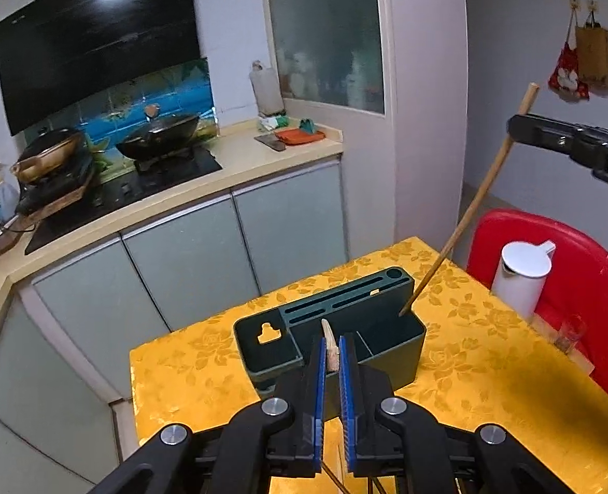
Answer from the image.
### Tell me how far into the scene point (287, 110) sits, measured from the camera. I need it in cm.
132.5

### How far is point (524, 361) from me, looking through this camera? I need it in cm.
39.3

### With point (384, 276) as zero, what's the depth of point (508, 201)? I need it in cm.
153.7

